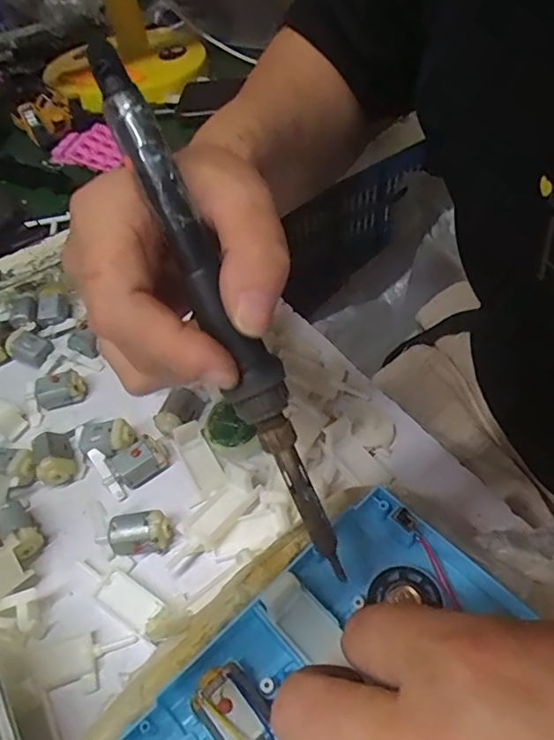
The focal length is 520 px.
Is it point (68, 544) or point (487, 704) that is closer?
point (487, 704)

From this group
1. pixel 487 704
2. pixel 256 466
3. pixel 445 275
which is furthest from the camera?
pixel 445 275

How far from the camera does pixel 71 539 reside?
0.273 m

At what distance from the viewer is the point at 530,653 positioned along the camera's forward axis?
117 mm

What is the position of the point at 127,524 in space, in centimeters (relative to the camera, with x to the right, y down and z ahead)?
(-7.3, 7.5, 25.6)

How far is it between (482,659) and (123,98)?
18.4 cm

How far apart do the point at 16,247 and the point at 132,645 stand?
1.057 ft

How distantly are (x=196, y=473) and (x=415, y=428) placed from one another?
0.125 metres

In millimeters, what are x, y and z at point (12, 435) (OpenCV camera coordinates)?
(-159, 40, 316)

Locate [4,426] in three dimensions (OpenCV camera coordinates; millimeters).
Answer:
(-163, 34, 314)

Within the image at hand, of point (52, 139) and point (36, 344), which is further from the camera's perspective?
point (52, 139)

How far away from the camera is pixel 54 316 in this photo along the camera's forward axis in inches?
14.29

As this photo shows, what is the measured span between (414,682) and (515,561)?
4.40 inches

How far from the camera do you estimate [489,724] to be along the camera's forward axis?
0.358ft

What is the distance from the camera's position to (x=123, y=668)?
9.12 inches

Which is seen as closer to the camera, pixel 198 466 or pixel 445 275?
pixel 198 466

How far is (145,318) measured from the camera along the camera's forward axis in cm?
15.9

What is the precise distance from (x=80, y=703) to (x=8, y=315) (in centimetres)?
25.2

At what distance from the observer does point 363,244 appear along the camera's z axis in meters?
1.119

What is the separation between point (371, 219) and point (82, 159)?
724 mm

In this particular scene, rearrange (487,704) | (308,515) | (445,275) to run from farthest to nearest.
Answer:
(445,275) → (308,515) → (487,704)

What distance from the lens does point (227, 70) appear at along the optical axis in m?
0.634

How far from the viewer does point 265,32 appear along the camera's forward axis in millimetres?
858
